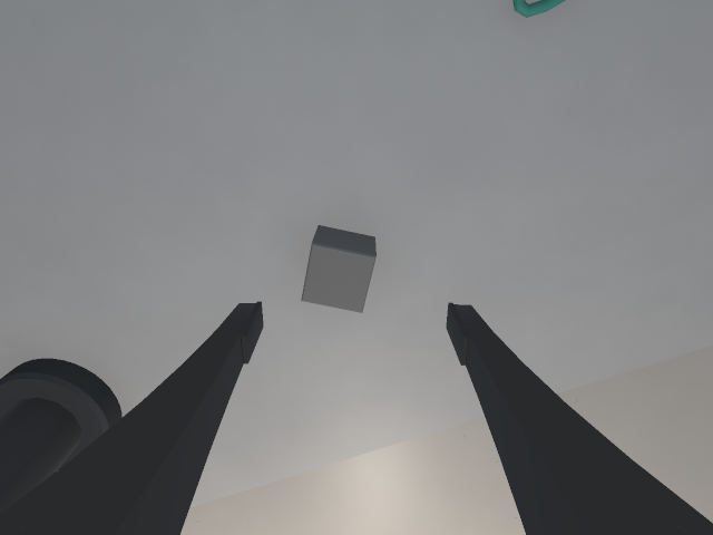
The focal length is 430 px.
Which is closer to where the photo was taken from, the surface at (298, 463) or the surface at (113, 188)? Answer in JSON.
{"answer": "surface at (113, 188)"}

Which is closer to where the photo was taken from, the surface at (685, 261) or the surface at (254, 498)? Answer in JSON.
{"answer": "surface at (685, 261)"}

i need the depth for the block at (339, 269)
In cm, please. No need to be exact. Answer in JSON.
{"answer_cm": 24}

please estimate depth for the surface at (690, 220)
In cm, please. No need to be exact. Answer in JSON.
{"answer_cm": 26}

